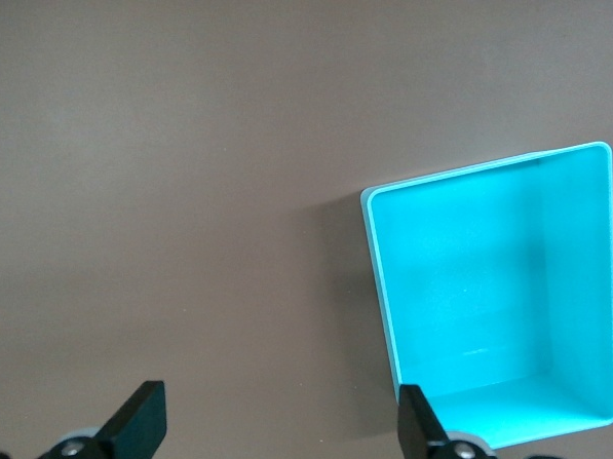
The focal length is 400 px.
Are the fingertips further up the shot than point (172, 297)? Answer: no
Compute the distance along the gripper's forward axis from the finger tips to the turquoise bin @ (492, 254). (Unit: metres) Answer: ~0.342m
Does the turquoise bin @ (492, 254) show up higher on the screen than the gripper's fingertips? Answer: yes
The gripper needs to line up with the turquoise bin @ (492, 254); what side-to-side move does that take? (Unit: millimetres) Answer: 244mm to the right
